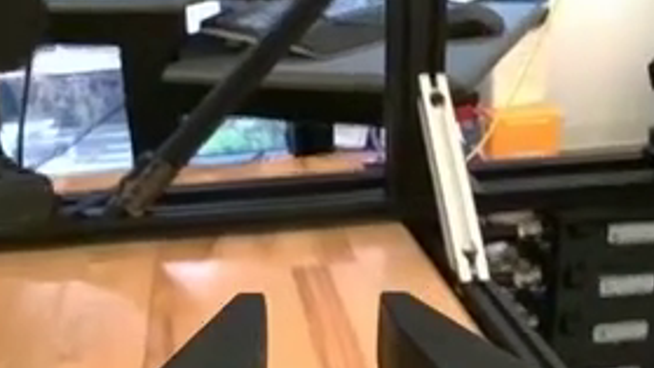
I want to know how far the spot at (629,324) is from the point at (172,310). (in cm)

37.8 centimeters

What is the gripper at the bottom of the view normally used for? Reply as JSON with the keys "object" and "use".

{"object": "gripper", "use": "grasping and holding objects"}

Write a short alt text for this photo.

Gripper above a wooden work surface

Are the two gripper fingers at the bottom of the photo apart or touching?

The two fingers are apart, with a gap between them.

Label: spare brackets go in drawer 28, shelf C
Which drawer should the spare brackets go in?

Drawer 28

